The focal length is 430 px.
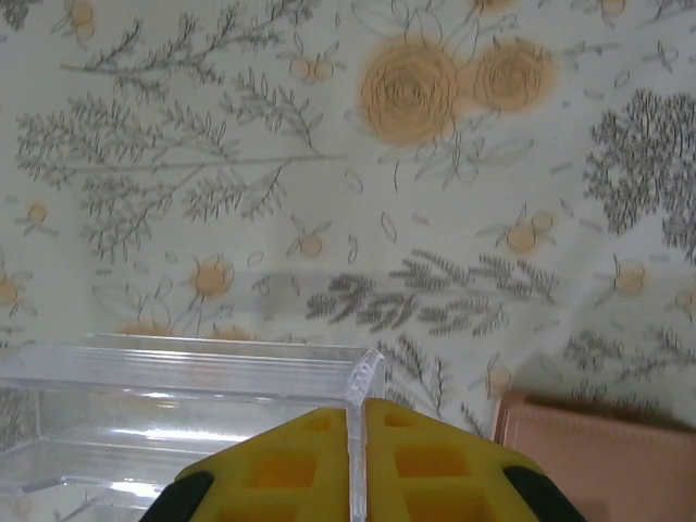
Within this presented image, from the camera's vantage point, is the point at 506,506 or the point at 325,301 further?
the point at 325,301

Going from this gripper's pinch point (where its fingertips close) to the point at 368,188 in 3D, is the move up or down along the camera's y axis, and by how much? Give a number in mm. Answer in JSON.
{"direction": "up", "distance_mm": 67}

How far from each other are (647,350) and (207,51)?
229 millimetres

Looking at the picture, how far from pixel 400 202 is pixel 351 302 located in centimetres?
4.8

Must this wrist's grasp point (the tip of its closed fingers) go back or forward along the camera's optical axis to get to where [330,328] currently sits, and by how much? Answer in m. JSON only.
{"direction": "forward", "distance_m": 0.095}

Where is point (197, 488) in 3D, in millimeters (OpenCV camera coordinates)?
(-21, 32, 59)

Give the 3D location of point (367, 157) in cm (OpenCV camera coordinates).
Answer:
(0.7, -4.4, 18.3)

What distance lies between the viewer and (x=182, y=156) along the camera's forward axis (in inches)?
7.50

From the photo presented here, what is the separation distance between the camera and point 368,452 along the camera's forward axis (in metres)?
0.068

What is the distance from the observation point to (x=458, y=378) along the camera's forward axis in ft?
0.604

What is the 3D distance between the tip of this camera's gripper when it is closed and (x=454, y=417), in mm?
107

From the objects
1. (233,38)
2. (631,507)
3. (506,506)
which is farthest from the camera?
(233,38)

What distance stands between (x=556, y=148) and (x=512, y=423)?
0.114 meters

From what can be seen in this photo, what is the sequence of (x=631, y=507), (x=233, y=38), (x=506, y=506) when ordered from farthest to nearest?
(x=233, y=38)
(x=631, y=507)
(x=506, y=506)

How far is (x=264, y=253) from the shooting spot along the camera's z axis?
18.9 cm

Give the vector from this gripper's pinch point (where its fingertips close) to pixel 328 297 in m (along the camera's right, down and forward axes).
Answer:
(-0.011, -0.019, 0.094)

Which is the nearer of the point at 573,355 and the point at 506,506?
the point at 506,506

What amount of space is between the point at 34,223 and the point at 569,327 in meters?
0.248

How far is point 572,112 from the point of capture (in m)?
0.174

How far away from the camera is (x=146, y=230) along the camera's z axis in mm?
194

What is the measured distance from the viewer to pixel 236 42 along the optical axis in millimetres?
185

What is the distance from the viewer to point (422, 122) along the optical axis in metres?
0.180

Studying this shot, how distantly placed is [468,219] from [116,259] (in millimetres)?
160

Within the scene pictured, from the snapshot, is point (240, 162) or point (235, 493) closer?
point (235, 493)

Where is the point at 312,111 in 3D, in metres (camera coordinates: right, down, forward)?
(-0.017, -0.065, 0.184)

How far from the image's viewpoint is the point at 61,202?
0.647 feet

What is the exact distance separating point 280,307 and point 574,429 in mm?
129
